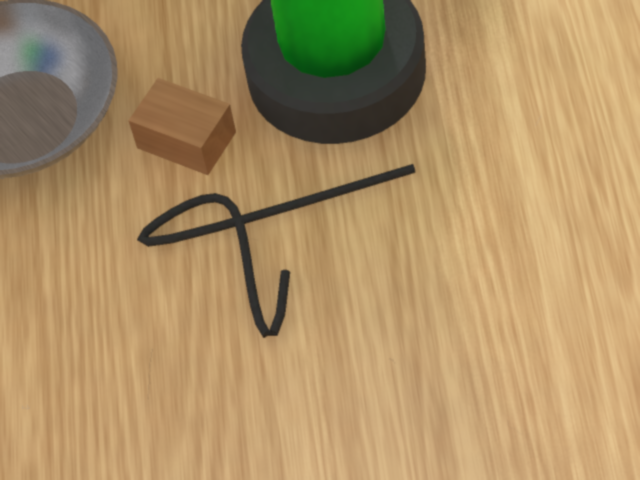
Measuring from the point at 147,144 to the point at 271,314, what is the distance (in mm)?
125

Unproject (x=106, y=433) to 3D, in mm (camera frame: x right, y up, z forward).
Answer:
(-104, -94, 832)

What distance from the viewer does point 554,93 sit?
3.013ft

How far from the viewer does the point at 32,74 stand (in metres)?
0.954

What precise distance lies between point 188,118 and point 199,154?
0.068 feet

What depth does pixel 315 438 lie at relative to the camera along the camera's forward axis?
0.820m

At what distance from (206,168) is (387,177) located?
3.79 inches

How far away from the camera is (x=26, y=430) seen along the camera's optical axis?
83.7cm

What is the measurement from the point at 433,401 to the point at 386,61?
0.614ft

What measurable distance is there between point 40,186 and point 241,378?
0.544ft

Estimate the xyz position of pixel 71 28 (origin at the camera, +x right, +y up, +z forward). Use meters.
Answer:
(-0.137, 0.117, 0.942)

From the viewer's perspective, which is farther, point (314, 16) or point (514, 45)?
point (514, 45)

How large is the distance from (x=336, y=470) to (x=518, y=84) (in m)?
0.246

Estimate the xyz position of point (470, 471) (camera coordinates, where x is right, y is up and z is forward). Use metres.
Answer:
(0.071, -0.109, 0.803)

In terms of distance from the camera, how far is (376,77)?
891mm

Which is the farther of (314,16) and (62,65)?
(62,65)

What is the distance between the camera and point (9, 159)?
92.3 centimetres

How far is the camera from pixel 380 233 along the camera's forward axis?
880 mm

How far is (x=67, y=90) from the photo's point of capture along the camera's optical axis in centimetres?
94.5

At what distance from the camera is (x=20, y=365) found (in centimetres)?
85.7
